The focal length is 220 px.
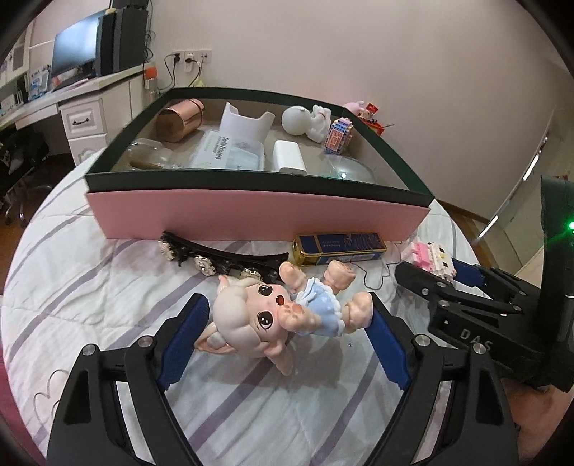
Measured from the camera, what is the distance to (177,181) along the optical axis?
0.382ft

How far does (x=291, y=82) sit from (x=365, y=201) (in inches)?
49.91

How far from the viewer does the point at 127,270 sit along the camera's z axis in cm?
12.3

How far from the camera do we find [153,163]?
0.151 metres

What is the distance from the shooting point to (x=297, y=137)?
29.9 centimetres

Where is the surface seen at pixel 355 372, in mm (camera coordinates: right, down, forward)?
(46, 85, 112)

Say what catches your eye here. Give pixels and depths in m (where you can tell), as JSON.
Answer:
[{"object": "black hair band", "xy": [222, 256]}, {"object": "blue dress", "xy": [326, 306], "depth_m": 0.094}, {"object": "pink box", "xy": [250, 214], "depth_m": 0.144}, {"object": "white charger", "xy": [288, 161], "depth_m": 0.170}, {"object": "copper cup", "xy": [179, 118], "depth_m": 0.207}]

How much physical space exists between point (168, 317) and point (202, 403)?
5.4 centimetres

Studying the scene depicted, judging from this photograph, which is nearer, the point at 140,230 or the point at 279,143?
the point at 140,230

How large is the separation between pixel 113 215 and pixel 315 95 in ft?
4.450

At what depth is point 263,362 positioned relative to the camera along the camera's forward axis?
0.355 feet

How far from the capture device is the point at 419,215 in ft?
0.572

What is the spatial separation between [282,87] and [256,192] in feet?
4.205

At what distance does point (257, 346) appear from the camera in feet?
0.277

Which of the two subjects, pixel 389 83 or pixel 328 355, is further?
pixel 389 83

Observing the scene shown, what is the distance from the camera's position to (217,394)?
0.294 feet

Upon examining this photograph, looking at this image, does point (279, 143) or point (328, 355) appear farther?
point (279, 143)

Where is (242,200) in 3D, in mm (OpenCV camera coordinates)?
(-24, -22, 134)
